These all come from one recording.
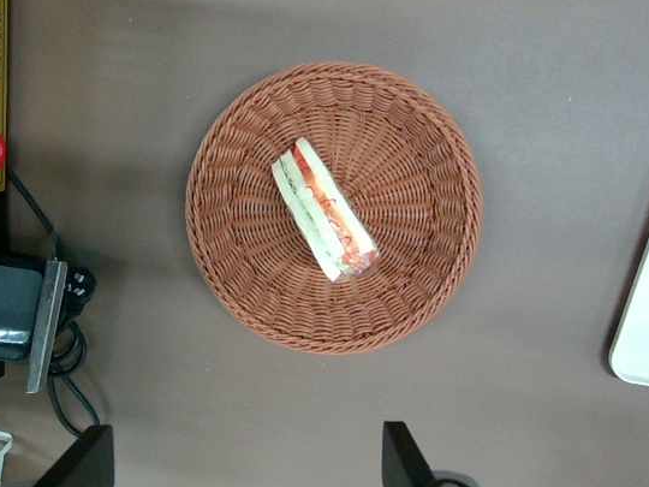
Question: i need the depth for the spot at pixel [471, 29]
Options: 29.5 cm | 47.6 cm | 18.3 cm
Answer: 47.6 cm

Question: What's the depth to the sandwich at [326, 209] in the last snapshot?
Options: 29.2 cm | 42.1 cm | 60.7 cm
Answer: 42.1 cm

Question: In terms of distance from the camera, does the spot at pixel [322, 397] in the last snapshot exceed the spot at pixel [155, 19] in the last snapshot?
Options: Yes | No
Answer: Yes

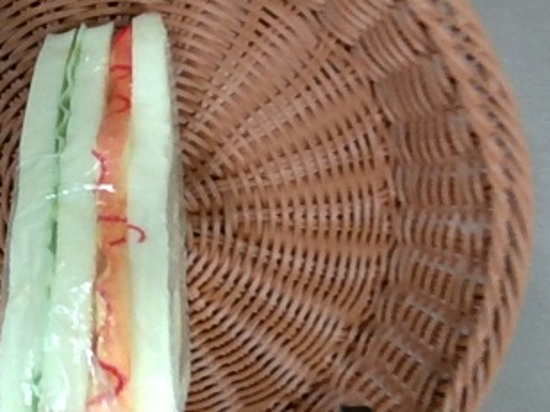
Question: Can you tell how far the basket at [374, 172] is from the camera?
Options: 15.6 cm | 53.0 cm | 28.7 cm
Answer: 28.7 cm

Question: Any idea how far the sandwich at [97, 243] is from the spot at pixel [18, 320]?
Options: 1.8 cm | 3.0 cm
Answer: 3.0 cm

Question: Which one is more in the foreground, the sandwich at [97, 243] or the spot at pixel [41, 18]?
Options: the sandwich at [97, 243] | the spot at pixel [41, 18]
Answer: the sandwich at [97, 243]

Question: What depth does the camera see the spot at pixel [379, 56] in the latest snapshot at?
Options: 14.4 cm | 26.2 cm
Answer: 26.2 cm

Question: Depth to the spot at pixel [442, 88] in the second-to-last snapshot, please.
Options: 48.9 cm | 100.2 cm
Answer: 48.9 cm

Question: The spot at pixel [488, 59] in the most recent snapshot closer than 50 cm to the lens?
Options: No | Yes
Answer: Yes

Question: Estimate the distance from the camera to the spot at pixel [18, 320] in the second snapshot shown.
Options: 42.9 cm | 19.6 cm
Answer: 19.6 cm

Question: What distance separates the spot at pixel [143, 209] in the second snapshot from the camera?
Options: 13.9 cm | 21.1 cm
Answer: 21.1 cm

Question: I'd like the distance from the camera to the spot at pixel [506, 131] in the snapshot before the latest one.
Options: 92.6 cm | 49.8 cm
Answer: 49.8 cm

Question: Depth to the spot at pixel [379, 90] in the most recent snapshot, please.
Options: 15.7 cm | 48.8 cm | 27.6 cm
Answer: 27.6 cm

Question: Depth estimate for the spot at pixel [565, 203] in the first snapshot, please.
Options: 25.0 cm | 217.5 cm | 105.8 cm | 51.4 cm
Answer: 51.4 cm

